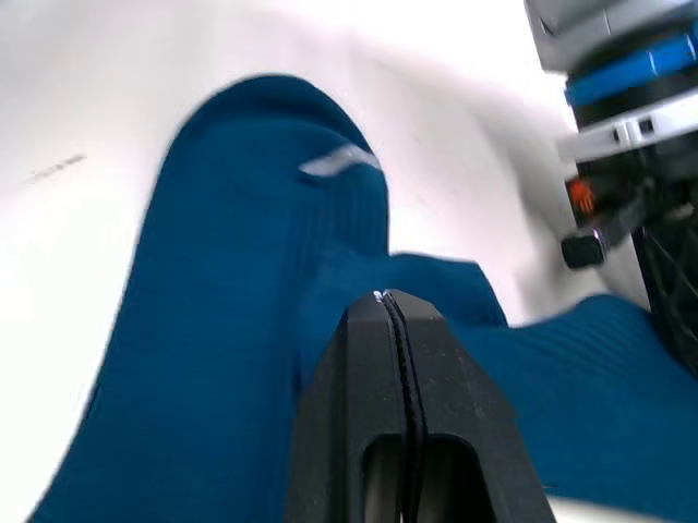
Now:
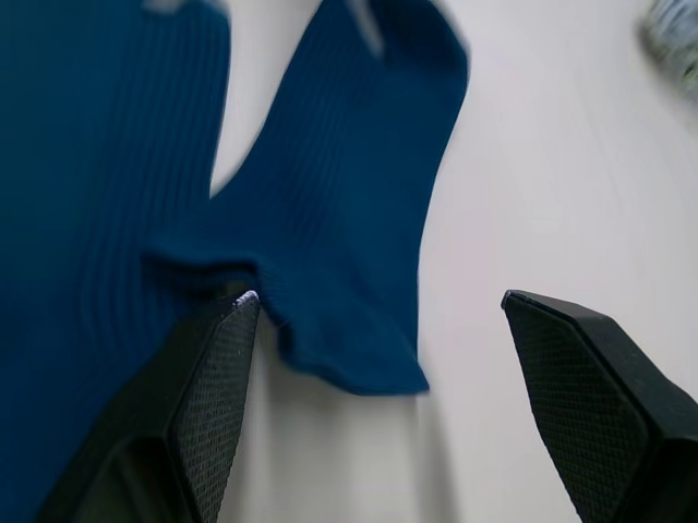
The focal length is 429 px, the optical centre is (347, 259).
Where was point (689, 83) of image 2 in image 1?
out of view
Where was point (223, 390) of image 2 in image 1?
on the gripper
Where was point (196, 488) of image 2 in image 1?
on the gripper
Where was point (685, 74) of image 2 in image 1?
out of view
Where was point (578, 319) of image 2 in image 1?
on the gripper
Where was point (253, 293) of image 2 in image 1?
on the gripper
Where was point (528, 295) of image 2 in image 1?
on the gripper
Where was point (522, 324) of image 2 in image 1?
on the gripper
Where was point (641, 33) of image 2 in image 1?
out of view
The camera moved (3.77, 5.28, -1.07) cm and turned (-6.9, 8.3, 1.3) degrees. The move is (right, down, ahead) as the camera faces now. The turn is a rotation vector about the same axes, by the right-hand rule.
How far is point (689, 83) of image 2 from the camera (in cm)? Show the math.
Same point in image 1: out of view, so can't triangulate
Depth by eye ≈ 35.1 cm
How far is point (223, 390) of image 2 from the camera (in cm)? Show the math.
Same point in image 1: it moves with the camera, so can't triangulate
Depth by eye ≈ 7.5 cm
